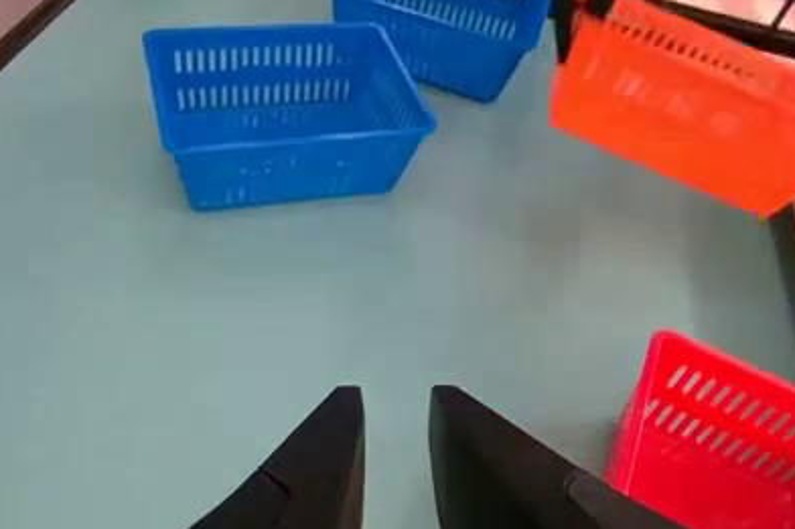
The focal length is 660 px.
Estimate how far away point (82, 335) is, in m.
0.325
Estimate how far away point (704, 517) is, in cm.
30.6
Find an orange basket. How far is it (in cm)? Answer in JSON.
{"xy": [700, 100], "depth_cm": 31.2}
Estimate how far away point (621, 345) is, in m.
0.365
